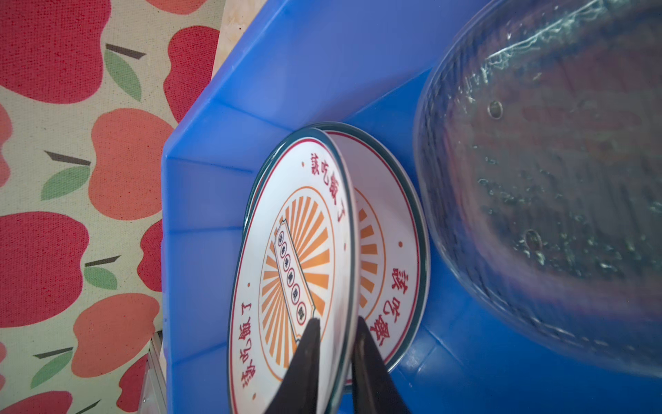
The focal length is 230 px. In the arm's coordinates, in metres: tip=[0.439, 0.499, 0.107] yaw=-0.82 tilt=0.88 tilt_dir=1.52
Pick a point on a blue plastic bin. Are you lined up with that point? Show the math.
Blue plastic bin: at (322, 61)
Where the gripper would land, going straight down: (388, 299)
Gap right in the picture: about -0.018 m
Gap up in the picture: about 0.126 m
Picture right, in the arm's axes = (cos(yaw), sin(yaw)) = (cos(-0.82), sin(-0.82)) = (0.682, -0.731)
Picture up, in the arm's axes = (-sin(yaw), cos(yaw)) = (0.731, 0.682)
Move = gap right * picture right + gap up * picture up = -0.018 * (0.682, -0.731) + 0.126 * (0.731, 0.682) = (0.080, 0.099) m
Goal = tip + move = (0.439, 0.499) + (0.080, 0.099) = (0.519, 0.598) m
Length of the move = sqrt(0.080^2 + 0.099^2) = 0.127 m
Lined up (within 0.02 m)? 0.127 >= 0.02, so no
